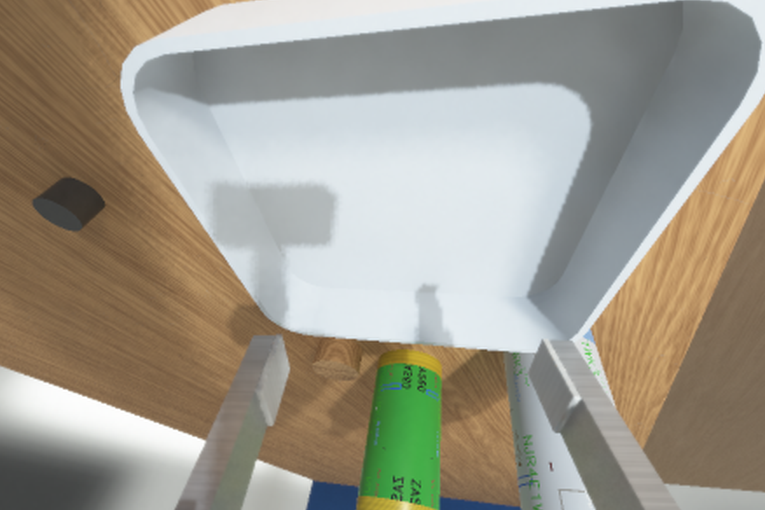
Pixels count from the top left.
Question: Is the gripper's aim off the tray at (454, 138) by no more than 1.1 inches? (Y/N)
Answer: N

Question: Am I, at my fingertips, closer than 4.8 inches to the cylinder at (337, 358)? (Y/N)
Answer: N

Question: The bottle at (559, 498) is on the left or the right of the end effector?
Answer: right

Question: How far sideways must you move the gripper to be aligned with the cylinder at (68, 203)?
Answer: 8.1 inches left

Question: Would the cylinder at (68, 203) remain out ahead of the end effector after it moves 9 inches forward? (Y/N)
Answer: N

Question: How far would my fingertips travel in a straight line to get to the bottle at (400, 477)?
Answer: 7.6 inches

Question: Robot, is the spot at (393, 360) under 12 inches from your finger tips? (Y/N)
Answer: Y

